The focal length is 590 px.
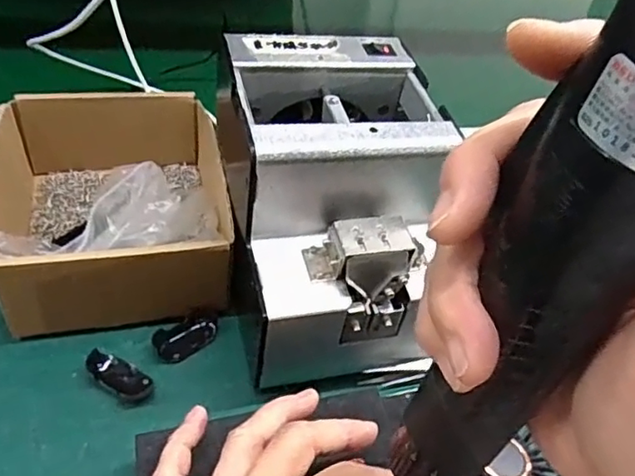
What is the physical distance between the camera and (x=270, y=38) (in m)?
0.388

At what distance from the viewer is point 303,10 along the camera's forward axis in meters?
1.213

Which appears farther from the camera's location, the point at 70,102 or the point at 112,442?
the point at 70,102

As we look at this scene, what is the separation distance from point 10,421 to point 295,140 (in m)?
0.230

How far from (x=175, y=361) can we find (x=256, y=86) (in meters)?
0.183

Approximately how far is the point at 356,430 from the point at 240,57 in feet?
0.755

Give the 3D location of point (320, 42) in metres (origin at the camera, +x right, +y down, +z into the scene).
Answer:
(0.002, -0.130, 0.395)

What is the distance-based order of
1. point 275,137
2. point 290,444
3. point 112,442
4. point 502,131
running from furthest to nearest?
1. point 112,442
2. point 275,137
3. point 290,444
4. point 502,131

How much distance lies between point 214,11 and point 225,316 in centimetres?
52.4

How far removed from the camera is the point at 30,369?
0.374m

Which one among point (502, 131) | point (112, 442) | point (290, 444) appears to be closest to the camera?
point (502, 131)

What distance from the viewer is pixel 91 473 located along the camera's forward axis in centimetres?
33.6

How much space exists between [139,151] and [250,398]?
0.788 ft

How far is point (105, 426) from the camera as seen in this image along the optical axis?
355 mm

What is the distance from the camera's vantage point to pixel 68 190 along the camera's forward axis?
479 mm

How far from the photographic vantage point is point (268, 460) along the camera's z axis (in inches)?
10.21

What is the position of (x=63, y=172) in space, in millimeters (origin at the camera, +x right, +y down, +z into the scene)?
(-204, -53, 491)

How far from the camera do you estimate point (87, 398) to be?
0.365 metres

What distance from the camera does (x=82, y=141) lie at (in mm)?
487

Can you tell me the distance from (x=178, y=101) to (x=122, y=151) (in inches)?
2.70

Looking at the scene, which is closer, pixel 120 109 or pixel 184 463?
pixel 184 463

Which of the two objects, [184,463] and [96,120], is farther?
[96,120]

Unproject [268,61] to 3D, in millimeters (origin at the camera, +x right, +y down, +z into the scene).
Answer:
(-30, -110, 370)
